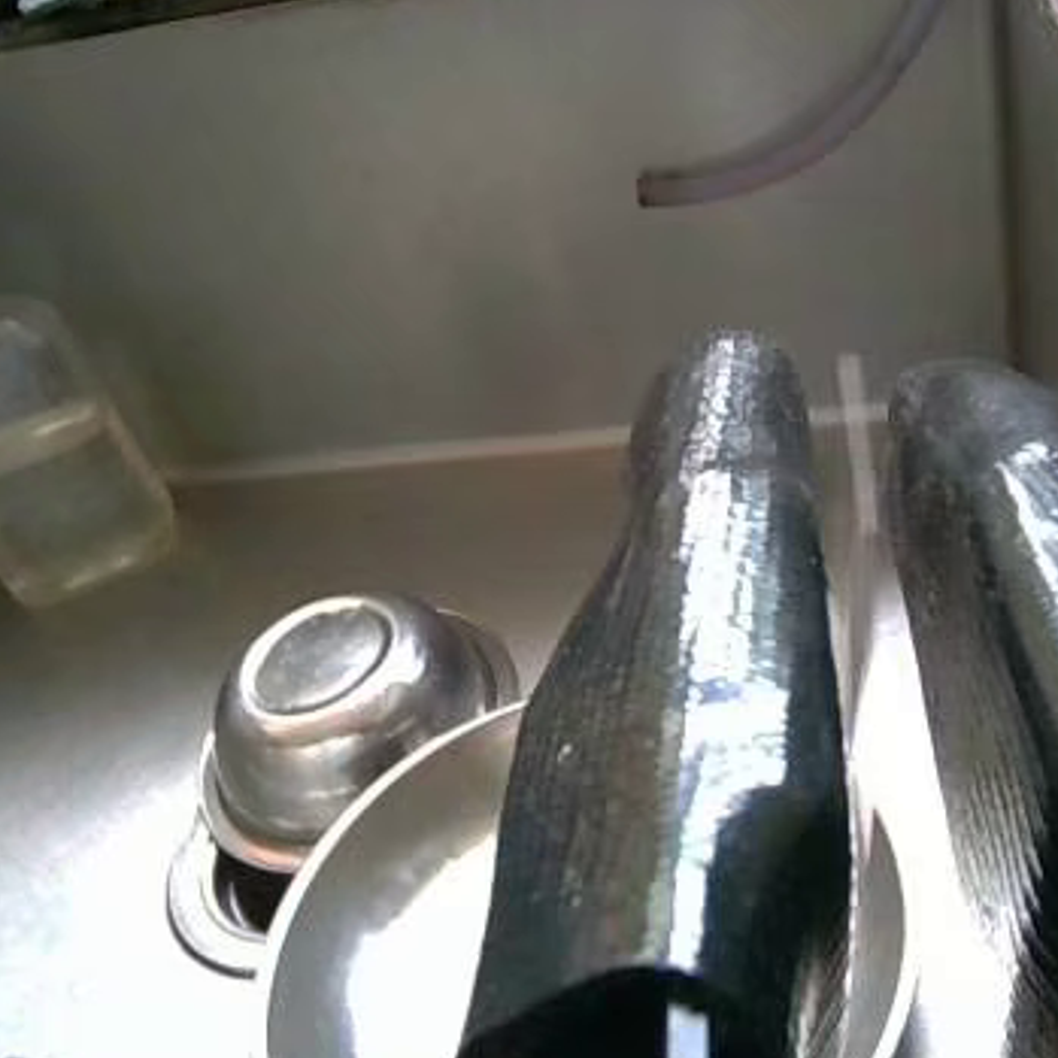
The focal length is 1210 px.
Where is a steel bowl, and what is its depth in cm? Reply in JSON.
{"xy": [356, 677], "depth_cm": 42.3}
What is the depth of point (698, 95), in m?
0.46
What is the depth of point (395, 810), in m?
0.39
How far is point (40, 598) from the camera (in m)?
0.55
